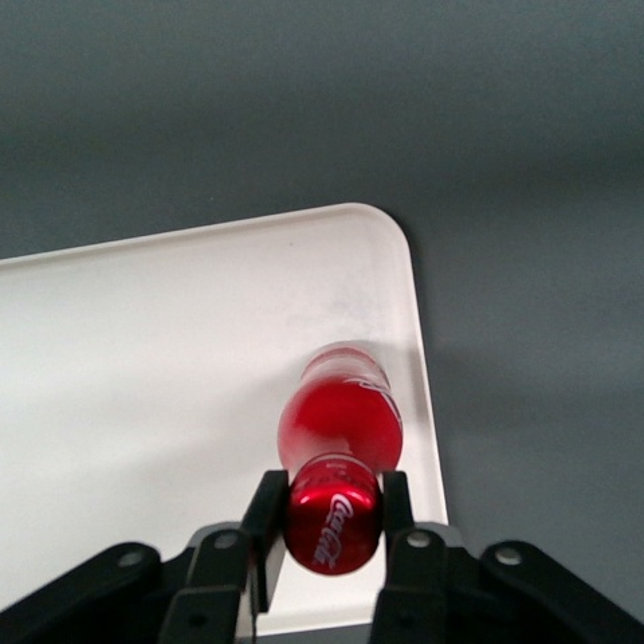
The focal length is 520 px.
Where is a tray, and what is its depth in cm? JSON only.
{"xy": [110, 381], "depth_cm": 32.9}
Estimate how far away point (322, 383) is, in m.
0.201
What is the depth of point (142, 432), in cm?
33.1
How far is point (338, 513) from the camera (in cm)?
12.9
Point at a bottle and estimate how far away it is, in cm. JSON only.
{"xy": [341, 423], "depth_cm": 18.1}
